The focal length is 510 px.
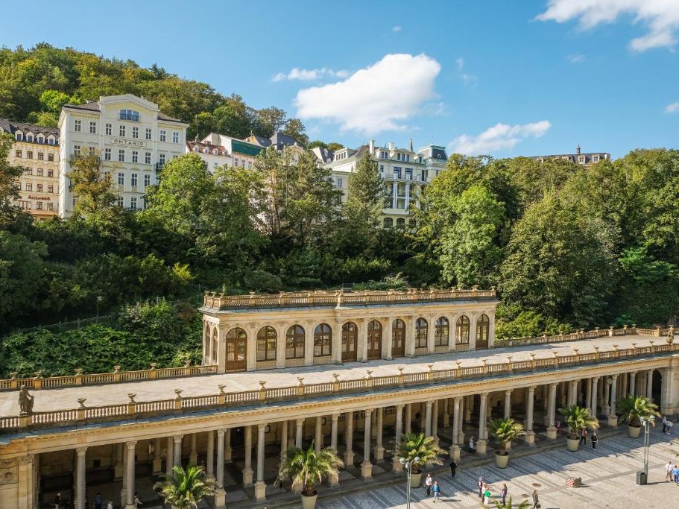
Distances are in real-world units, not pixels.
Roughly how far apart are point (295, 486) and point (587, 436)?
22013 millimetres

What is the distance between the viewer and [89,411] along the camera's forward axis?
20.7 meters

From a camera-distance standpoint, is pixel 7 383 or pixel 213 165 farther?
pixel 213 165

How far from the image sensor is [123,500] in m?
22.2

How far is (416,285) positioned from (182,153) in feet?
107

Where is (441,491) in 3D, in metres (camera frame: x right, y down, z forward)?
(5.25, 12.20, 26.49)

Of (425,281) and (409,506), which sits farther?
(425,281)

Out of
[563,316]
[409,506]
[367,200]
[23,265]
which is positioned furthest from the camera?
[367,200]

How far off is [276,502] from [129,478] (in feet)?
22.0

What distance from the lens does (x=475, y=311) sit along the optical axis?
38.5 meters

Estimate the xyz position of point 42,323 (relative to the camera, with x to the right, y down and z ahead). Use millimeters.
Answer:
(-20783, 4802, 35956)

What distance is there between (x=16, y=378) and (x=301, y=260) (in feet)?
94.5

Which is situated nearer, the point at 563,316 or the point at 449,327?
the point at 449,327

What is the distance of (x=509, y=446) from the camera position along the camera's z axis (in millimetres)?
31742

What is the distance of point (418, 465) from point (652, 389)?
2857 cm

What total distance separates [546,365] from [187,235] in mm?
32558

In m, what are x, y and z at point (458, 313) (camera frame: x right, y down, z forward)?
(8.77, 4.33, 37.85)

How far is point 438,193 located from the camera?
6154 centimetres

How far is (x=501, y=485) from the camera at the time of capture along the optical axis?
27.3 metres

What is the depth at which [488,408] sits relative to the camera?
36.9 meters

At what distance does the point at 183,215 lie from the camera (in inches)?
1905

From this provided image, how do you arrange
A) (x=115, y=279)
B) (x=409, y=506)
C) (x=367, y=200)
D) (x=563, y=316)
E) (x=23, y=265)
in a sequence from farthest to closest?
1. (x=367, y=200)
2. (x=563, y=316)
3. (x=115, y=279)
4. (x=23, y=265)
5. (x=409, y=506)

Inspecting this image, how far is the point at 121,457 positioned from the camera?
1006 inches
